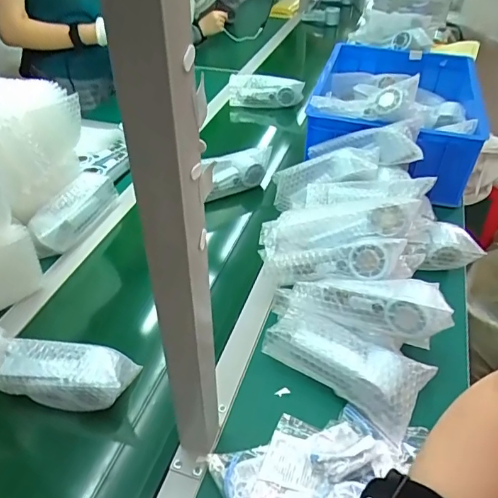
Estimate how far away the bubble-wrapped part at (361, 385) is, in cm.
63.4
